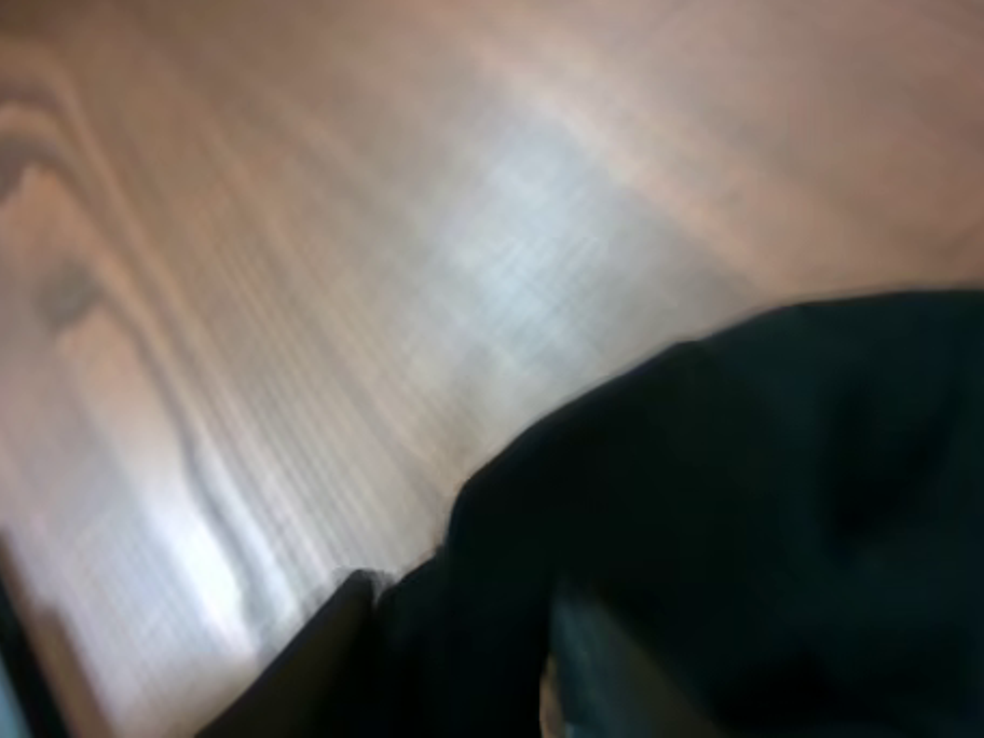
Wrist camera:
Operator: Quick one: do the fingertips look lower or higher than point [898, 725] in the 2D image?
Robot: higher
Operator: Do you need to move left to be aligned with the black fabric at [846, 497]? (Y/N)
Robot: N
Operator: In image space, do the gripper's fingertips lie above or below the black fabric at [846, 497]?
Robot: below
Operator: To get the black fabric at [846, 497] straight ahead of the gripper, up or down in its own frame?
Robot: down
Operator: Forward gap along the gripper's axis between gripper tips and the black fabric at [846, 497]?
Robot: 0.123m
